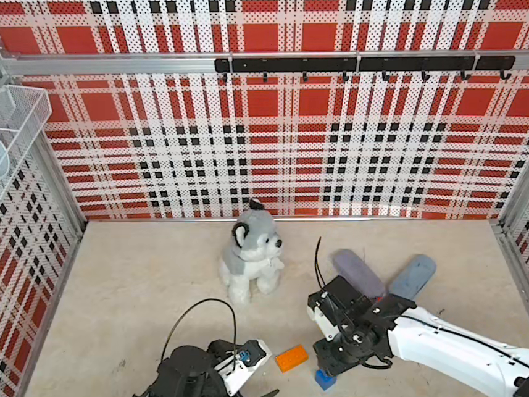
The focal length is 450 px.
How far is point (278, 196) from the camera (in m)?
1.248
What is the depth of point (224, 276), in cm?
107.8
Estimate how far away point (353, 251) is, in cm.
115.2
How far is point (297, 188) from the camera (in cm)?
122.6
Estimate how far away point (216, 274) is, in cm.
110.9
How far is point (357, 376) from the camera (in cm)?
94.3
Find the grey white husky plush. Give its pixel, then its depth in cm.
(251, 263), 100.3 cm
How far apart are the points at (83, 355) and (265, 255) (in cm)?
45.3
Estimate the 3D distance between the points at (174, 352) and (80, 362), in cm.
45.4
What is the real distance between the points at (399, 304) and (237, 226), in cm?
39.5
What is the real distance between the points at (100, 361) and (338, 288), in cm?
57.7
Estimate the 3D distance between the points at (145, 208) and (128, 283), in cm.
25.7
